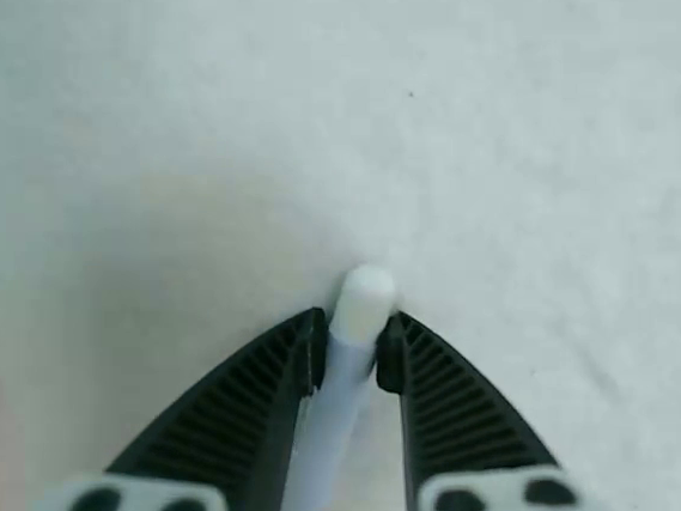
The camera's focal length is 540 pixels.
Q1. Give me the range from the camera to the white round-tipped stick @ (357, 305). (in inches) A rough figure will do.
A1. About 5in.

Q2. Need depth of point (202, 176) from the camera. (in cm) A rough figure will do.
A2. Depth: 13cm.

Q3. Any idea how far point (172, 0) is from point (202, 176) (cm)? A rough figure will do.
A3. I'd say 4cm.

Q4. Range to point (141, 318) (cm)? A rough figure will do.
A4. Approximately 15cm.

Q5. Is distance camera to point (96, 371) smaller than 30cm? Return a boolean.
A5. true

